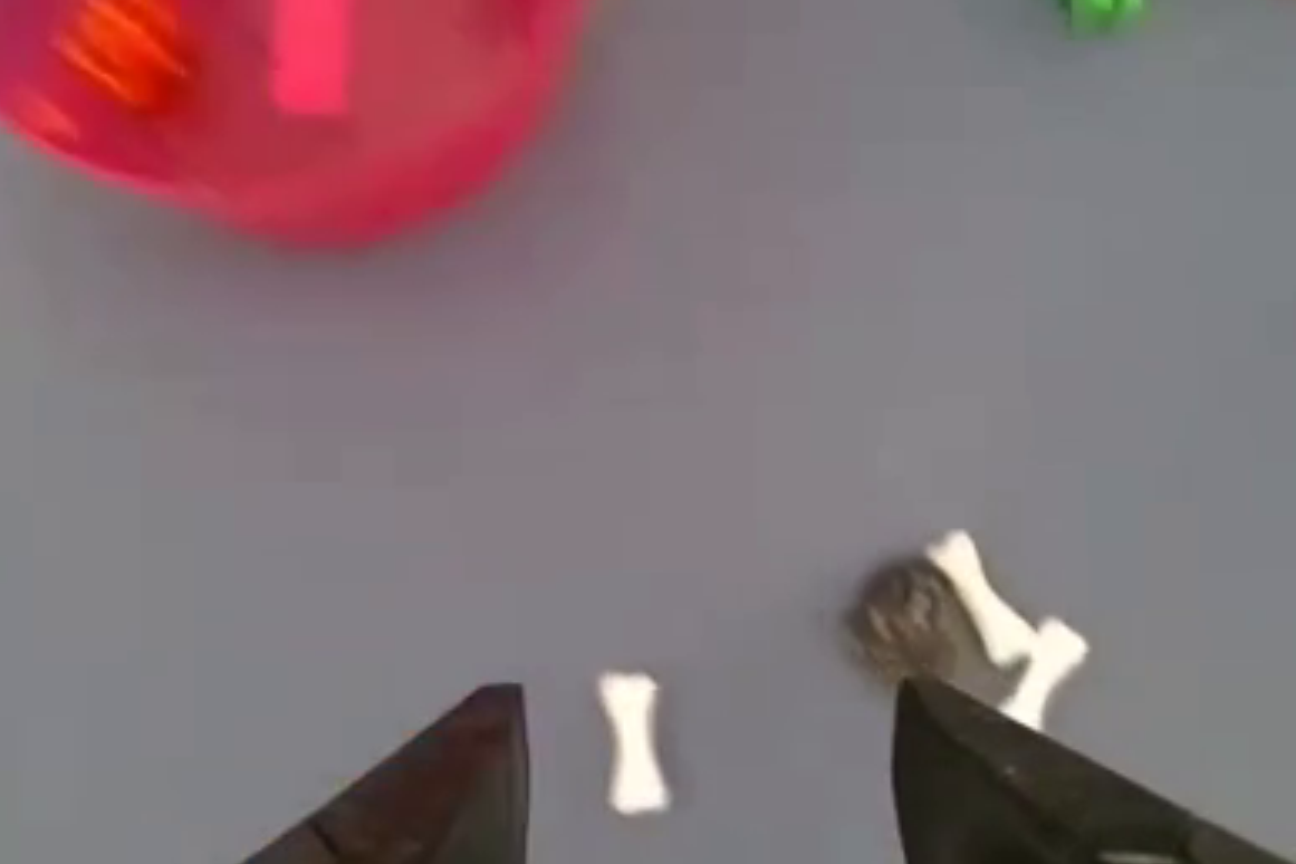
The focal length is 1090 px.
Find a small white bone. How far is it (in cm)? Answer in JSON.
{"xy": [627, 688], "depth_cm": 20.2}
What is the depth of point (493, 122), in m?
0.182
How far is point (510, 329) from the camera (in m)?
0.213
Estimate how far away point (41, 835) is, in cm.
20.7
